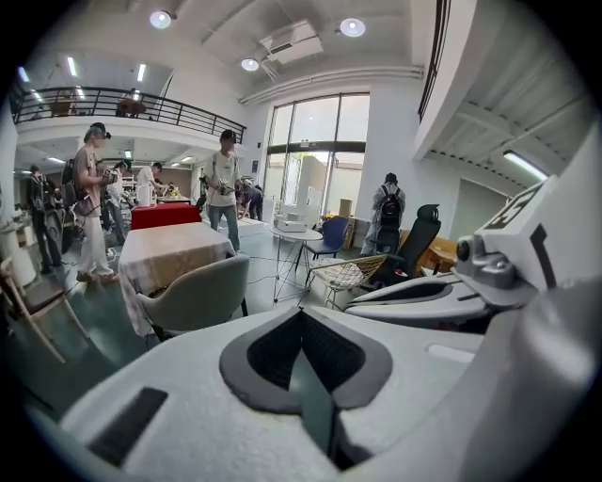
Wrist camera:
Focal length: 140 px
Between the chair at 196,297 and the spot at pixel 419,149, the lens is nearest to the chair at 196,297.
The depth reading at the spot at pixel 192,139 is 3.1 m.
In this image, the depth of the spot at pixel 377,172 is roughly 3.1 m.
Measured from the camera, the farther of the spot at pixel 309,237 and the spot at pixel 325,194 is the spot at pixel 325,194.
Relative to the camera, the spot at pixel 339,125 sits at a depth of 3.6 m.
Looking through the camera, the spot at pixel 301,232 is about 1.3 m away.
